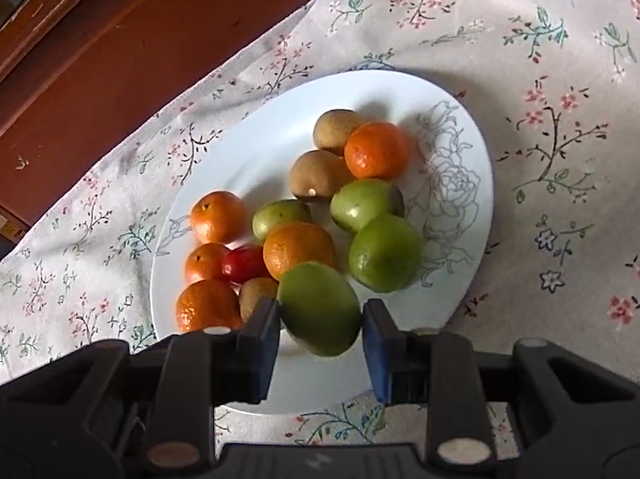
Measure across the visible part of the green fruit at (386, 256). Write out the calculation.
Actual size: about 3.0 cm
Edges: (360, 230), (411, 281)
Size in the image = sqrt((411 - 360)^2 + (281 - 230)^2) = 72 px
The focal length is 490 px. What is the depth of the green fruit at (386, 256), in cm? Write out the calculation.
Depth = focal length * actual size / size in the image = 490 * 3.0 / 72 = 20.4 cm
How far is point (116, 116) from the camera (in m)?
0.392
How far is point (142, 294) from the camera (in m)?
0.303
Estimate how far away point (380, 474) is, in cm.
5.3
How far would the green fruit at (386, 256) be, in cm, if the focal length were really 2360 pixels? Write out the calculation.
Depth = focal length * actual size / size in the image = 2360 * 3.0 / 72 = 98.3 cm
